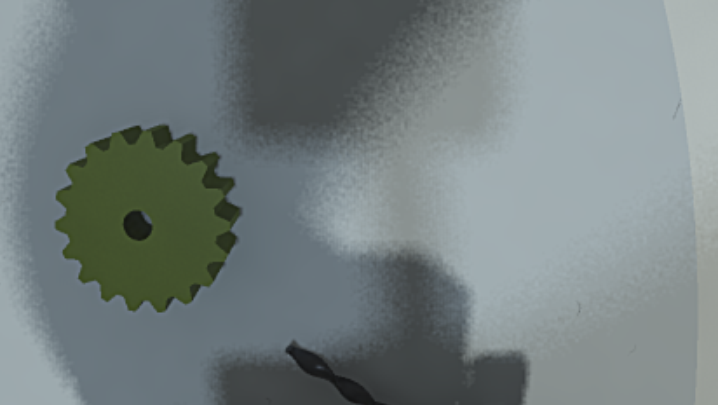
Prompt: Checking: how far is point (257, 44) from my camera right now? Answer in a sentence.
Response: It's 12.4 centimetres away.

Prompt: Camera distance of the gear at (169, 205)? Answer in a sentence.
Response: It's 11.8 centimetres away.

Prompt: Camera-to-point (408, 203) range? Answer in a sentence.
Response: It's 13.4 centimetres away.

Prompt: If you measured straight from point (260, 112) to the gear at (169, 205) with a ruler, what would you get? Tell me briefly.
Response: Straight line: 2.9 centimetres.

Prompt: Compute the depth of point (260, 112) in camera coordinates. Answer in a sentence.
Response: Its depth is about 12.7 centimetres.

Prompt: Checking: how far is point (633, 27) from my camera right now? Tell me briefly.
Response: About 12.5 centimetres from the camera.

